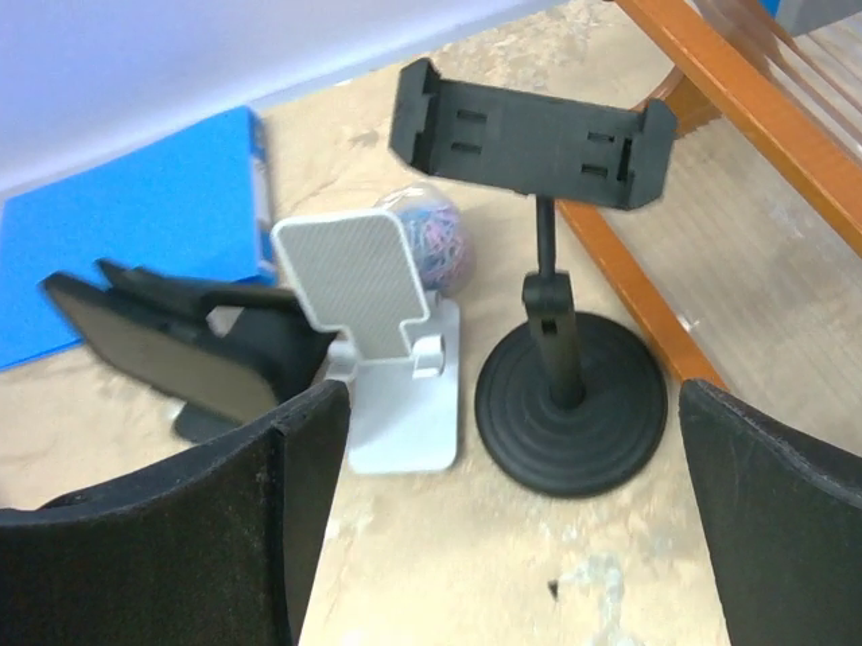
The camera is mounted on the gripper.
Query: Is the stand seen at column 570, row 397 right of the gripper or left of it?
Result: right
Query: How far in front of the end effector tip, along its axis, is the stand seen at column 570, row 397 (cm)? No need to be exact. Just the number.
Result: 9
